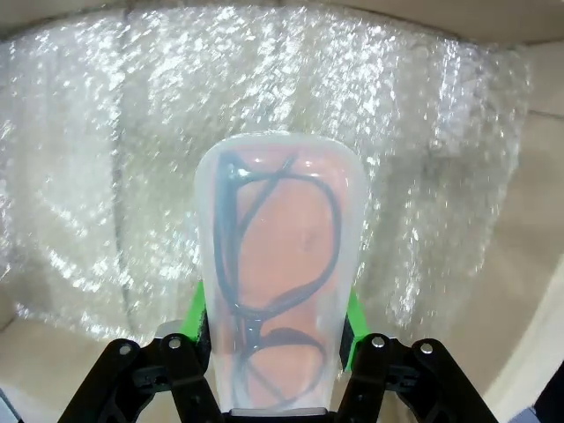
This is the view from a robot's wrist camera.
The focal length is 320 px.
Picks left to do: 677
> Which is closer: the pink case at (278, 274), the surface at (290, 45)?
pink case at (278, 274)
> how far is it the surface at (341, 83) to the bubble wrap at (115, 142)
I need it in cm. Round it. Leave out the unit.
14
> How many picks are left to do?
677 picks
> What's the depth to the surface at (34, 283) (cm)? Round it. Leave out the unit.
21
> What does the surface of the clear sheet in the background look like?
It is covered in small, shiny bubbles that catch the light.
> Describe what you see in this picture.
A black gripper with green fingertips holds a translucent case with dark glasses showing inside, above a cardboard box lined with bubble wrap.
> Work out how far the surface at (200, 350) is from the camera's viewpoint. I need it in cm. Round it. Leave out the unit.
10
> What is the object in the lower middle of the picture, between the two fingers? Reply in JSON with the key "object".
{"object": "translucent glasses case"}
